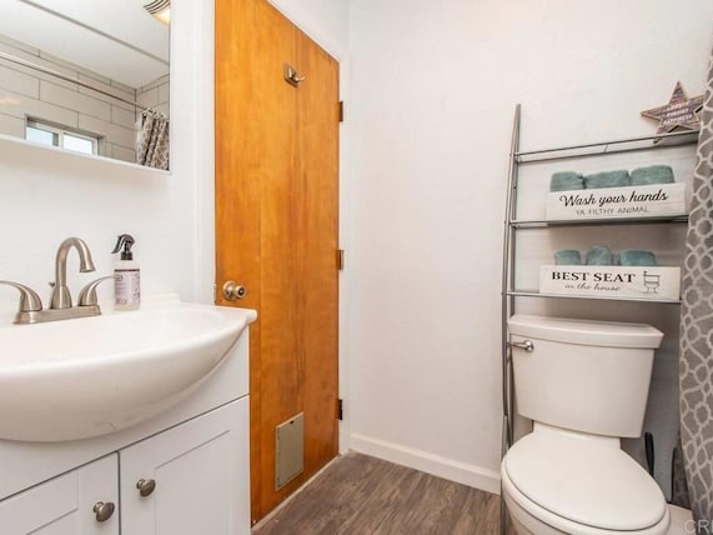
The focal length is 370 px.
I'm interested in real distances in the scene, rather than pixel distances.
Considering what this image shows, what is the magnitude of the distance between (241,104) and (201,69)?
17 centimetres

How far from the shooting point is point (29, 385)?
489 millimetres

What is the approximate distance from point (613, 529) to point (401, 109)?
1689 millimetres

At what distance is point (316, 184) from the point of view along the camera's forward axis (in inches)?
66.7

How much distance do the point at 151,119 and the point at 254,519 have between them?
1.41 metres

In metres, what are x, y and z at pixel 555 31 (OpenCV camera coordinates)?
(0.78, -0.93, 1.48)

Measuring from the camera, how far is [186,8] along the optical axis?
1.12 meters

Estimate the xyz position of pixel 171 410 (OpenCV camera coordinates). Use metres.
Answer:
(-0.39, 0.30, 0.77)

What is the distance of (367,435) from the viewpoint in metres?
1.93

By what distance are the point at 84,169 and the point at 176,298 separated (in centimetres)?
42

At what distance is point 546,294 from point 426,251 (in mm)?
576

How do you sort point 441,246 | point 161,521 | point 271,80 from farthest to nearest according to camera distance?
point 441,246, point 271,80, point 161,521

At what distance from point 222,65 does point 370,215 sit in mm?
939

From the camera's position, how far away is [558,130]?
148cm

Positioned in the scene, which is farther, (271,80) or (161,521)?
(271,80)

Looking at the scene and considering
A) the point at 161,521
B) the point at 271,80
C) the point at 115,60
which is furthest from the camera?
the point at 271,80

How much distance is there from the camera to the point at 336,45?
1.82 metres

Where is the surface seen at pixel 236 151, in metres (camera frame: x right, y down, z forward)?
(-0.42, -0.40, 1.28)

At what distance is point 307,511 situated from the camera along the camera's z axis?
1.48m

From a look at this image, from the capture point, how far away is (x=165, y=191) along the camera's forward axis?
1110mm

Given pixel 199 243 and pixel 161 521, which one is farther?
pixel 199 243

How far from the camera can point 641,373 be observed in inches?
46.9

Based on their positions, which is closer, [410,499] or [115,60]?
[115,60]
